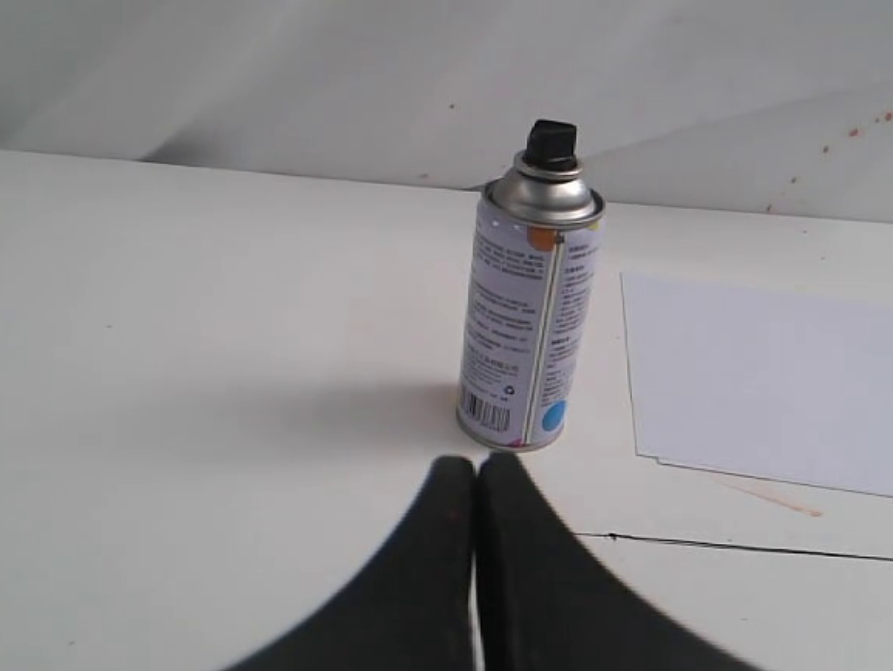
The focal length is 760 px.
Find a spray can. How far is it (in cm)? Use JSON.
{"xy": [529, 314], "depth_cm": 34.7}
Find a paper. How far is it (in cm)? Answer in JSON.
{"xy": [797, 387], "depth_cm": 47.2}
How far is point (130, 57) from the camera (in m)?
0.62
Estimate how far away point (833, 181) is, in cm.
68.3
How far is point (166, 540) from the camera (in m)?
0.33
